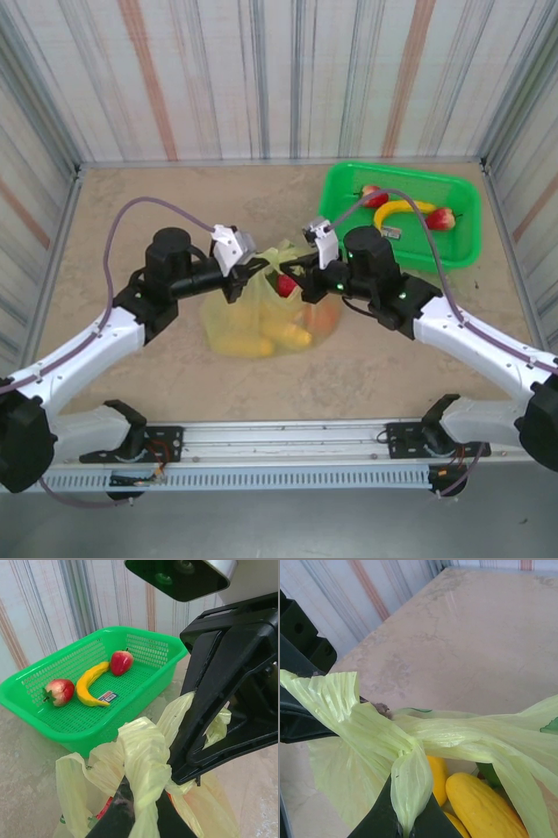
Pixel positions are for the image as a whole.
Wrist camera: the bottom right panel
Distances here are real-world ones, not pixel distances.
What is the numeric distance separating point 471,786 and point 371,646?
0.461 m

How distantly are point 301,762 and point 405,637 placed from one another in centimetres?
37.1

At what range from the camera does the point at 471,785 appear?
265mm

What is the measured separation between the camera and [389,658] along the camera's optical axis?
54.4 centimetres

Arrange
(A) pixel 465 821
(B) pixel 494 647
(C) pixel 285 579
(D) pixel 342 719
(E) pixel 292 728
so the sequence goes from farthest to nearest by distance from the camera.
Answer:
(C) pixel 285 579 → (B) pixel 494 647 → (A) pixel 465 821 → (E) pixel 292 728 → (D) pixel 342 719

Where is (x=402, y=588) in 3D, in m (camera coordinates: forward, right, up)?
(0.730, -0.056, 0.359)

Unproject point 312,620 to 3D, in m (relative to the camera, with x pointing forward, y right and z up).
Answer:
(0.609, -0.296, 0.216)

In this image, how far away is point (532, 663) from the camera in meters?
0.388

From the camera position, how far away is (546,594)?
47.5 centimetres

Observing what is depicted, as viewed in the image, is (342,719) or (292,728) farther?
(292,728)

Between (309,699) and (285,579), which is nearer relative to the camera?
(309,699)

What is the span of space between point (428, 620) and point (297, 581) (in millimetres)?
342

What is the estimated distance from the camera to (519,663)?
15.65 inches

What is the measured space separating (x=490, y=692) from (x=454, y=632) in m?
0.190

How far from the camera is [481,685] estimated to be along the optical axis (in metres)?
0.399

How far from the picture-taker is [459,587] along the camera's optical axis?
61.7cm

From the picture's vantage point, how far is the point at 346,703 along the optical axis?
8.9cm
